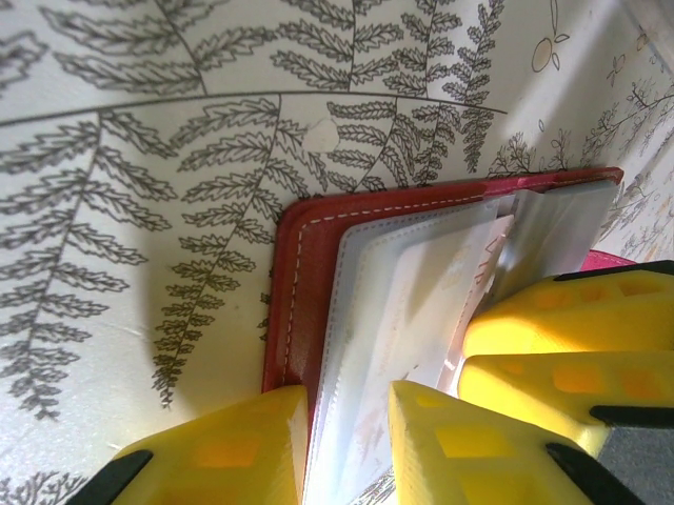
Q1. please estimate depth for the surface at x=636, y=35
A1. It's 12.9 centimeters away.

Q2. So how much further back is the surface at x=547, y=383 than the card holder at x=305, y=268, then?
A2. 2.1 centimeters, approximately.

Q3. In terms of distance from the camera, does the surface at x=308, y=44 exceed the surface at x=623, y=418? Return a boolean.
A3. False

